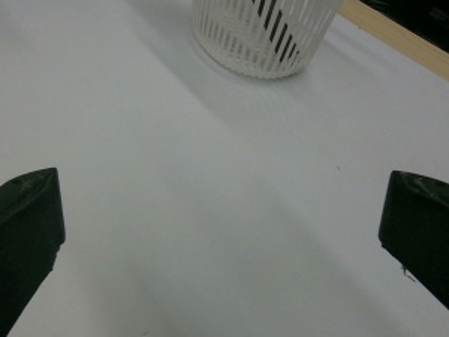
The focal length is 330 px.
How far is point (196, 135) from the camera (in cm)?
25.1
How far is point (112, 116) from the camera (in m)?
0.254
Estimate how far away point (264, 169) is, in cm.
23.7
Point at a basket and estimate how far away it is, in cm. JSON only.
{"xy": [262, 20], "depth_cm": 24.3}
